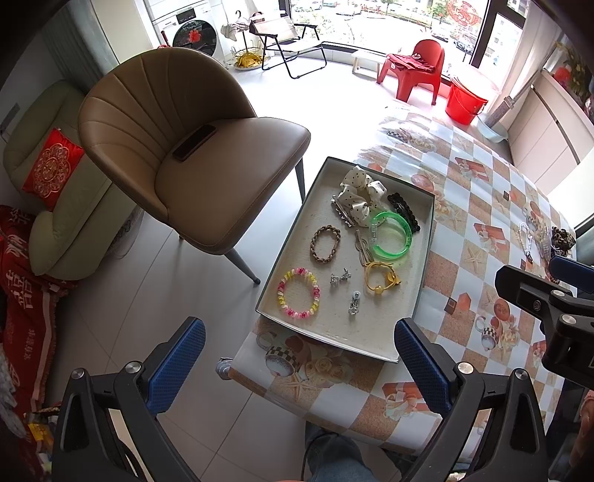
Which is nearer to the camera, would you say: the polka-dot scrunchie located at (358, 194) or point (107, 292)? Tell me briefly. It looks like the polka-dot scrunchie located at (358, 194) is nearer.
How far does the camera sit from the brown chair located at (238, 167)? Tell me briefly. I'd estimate 58.8 cm.
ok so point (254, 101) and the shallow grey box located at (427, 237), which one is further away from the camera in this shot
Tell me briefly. That would be point (254, 101).
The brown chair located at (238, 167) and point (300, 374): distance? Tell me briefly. They're about 53.5 cm apart.
